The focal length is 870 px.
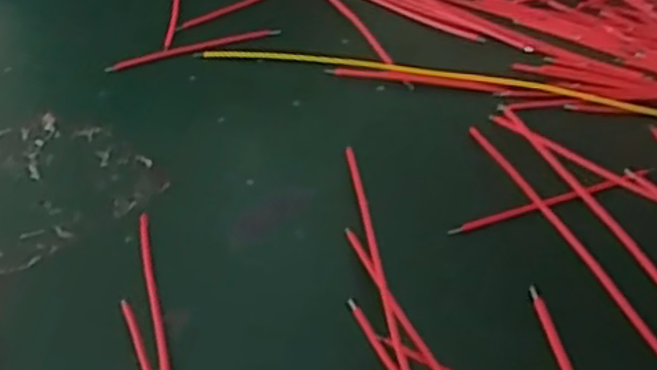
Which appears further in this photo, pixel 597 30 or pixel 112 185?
pixel 597 30

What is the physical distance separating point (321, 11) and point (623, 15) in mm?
85

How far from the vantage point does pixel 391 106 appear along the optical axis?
0.226m

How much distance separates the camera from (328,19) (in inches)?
9.83

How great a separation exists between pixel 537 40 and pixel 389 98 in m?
0.045

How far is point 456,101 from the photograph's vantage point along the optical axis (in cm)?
22.3

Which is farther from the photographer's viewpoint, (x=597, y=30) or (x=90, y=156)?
(x=597, y=30)

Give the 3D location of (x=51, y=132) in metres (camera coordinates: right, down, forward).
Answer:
(-0.067, -0.013, 0.212)

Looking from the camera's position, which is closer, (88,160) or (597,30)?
(88,160)

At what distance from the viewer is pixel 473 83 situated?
219 mm

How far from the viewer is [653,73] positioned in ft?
0.711

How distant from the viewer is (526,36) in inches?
9.26

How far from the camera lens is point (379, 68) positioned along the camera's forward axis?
22.3 cm

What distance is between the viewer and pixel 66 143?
0.682 feet

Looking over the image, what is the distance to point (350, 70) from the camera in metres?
0.227

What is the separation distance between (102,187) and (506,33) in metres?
0.117

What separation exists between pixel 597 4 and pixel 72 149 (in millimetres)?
150

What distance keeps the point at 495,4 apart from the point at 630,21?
0.038 m

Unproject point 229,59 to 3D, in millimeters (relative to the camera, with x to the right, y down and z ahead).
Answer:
(-27, -34, 236)

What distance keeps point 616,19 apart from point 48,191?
0.513 ft

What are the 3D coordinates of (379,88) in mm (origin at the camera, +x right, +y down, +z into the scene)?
(13, -25, 223)
